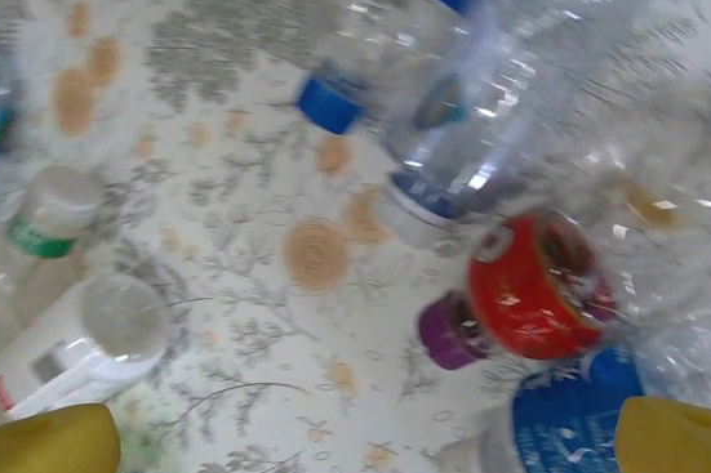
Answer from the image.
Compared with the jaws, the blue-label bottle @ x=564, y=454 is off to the right.
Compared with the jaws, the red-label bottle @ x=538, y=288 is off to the right.
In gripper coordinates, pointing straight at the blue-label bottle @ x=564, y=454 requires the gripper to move down.
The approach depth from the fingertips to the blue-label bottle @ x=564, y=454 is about 5.1 cm.
